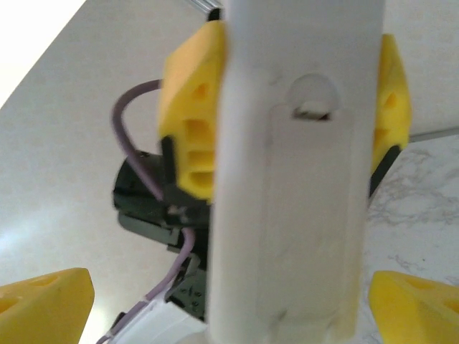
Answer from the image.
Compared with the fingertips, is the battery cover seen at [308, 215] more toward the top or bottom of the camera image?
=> top
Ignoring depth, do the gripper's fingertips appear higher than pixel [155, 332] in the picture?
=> yes
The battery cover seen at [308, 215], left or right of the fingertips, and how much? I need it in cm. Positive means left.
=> -2.1
